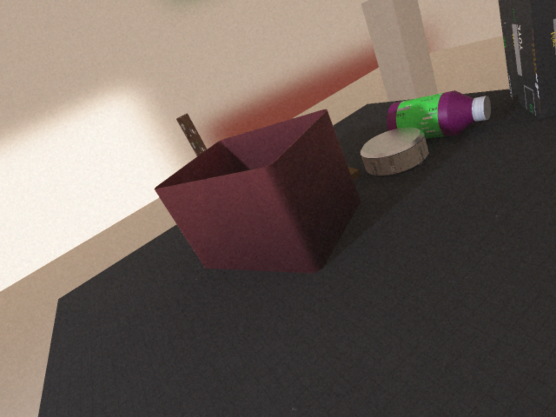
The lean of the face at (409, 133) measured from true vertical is 90°.
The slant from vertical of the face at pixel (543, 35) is 0°.
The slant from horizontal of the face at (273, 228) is 90°.
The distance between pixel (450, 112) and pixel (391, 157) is 10 cm.
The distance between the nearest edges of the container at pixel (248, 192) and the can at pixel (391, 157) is 5 cm.
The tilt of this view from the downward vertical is 66°.
